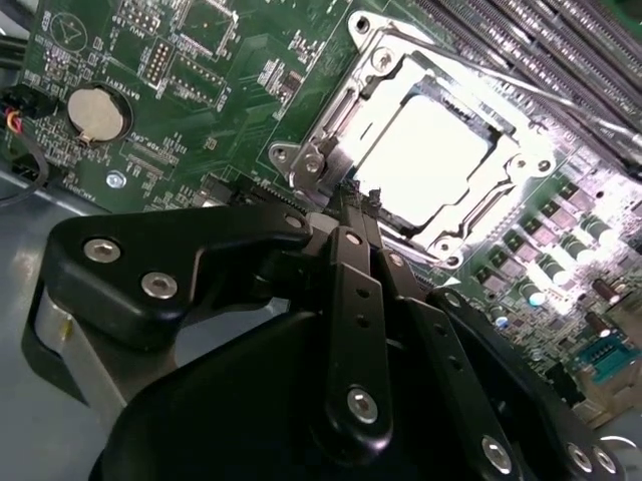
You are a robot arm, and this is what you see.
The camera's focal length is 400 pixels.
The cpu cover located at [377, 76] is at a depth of 6 inches.
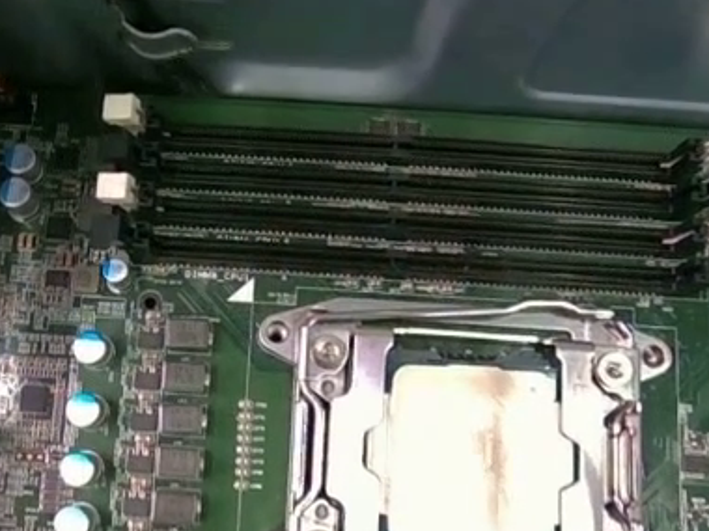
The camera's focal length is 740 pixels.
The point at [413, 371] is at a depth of 7 inches.
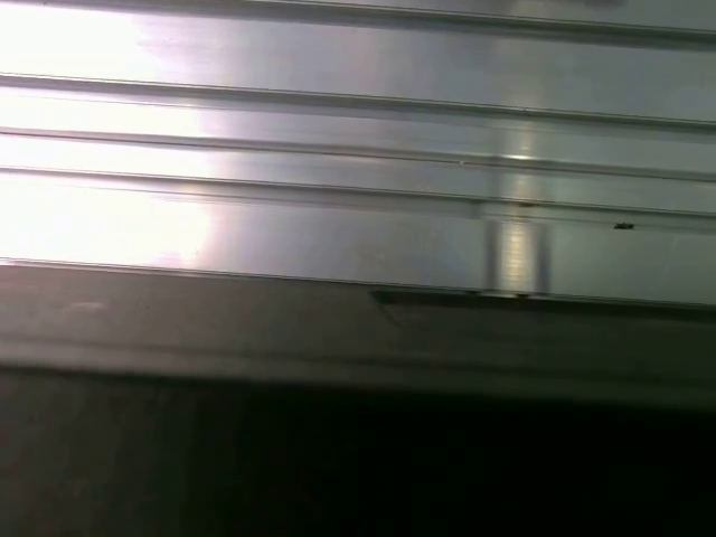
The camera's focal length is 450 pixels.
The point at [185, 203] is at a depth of 8 inches.
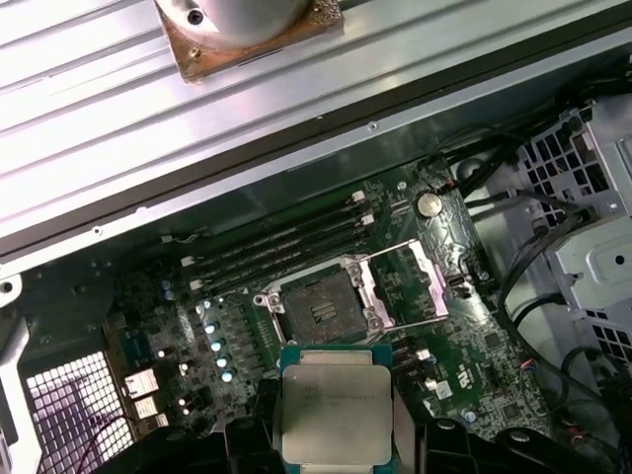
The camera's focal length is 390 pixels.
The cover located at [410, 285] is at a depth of 13 inches.
